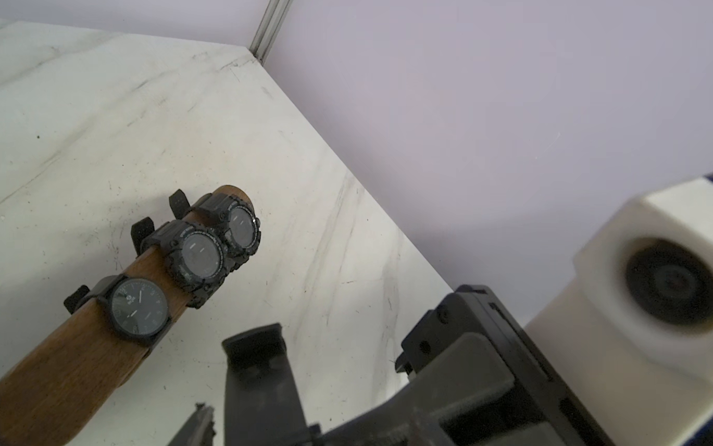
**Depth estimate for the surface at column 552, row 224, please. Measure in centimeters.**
64.8 centimeters.

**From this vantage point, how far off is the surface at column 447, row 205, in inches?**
28.2 inches.

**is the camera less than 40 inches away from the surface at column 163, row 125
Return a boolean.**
True

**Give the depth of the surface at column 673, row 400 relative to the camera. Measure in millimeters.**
98 millimeters.

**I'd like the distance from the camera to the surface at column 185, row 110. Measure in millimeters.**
509 millimeters.

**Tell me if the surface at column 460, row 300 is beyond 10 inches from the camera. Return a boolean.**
False

